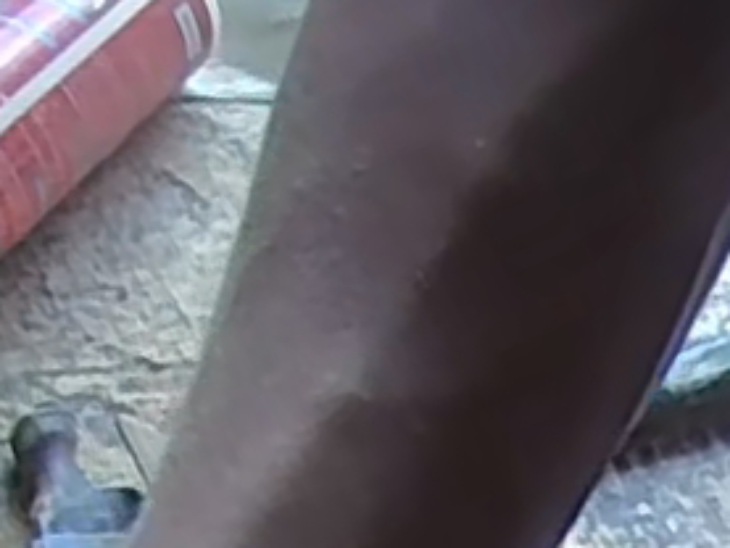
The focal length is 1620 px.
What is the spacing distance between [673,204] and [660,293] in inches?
0.57

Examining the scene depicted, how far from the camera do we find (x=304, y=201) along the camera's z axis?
241 mm

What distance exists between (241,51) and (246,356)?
0.396 meters

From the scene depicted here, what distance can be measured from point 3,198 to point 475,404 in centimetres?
30.6

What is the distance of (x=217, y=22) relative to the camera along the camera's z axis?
1.964 ft

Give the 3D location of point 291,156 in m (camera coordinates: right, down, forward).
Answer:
(-0.011, -0.018, 0.244)

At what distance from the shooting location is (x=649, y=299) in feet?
0.836

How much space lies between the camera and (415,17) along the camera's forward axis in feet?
0.785

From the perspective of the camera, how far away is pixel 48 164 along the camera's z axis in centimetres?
52.7

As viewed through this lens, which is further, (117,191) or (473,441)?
(117,191)

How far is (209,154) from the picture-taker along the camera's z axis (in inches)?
23.28

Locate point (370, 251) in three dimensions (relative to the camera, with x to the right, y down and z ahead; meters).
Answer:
(0.001, -0.003, 0.236)

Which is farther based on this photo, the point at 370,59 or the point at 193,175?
the point at 193,175

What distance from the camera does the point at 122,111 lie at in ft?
1.838

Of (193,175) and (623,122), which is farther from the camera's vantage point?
(193,175)

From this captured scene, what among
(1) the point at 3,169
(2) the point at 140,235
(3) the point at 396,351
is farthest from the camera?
(2) the point at 140,235

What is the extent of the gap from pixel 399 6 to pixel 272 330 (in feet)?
0.170

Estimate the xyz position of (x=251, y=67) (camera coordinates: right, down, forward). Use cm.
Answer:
(-4.4, -8.0, 62.1)

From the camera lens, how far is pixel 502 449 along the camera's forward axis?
0.239 meters

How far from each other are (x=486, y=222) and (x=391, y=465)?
0.122ft

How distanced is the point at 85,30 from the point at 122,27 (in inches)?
0.55

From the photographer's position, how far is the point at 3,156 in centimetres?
50.4

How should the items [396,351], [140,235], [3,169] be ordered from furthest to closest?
[140,235] → [3,169] → [396,351]
